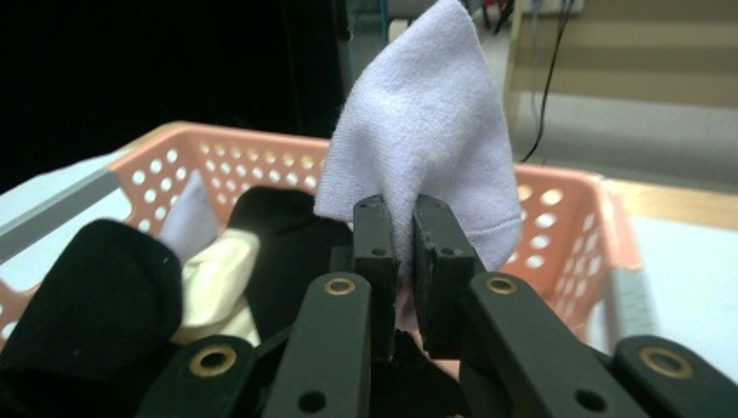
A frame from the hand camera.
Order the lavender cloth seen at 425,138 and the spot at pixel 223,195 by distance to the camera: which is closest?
the lavender cloth seen at 425,138

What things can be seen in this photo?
Gripper, basket, fabric items, table, cable

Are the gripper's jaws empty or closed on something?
The jaws are closed on a piece of pale lavender fabric.

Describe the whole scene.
A black gripper holds up a pale lavender piece of fabric in front of a salmon-pink plastic basket with round holes. Black, cream and lavender fabric items lie in the basket, which sits on a light-coloured table. The background is blurry, with a dark area on the left and a dark cable hanging on the right.

